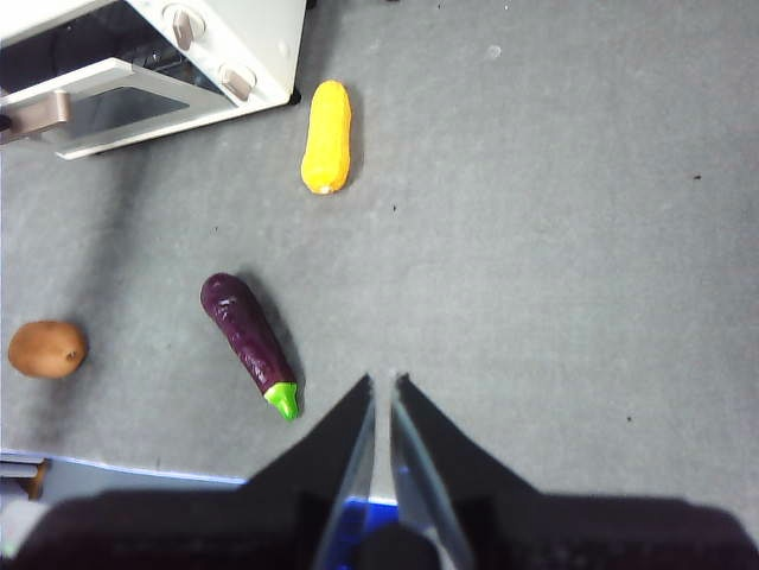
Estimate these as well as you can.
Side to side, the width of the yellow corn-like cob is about 42 mm.
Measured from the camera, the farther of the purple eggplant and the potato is the potato.
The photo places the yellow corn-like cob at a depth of 523 mm.
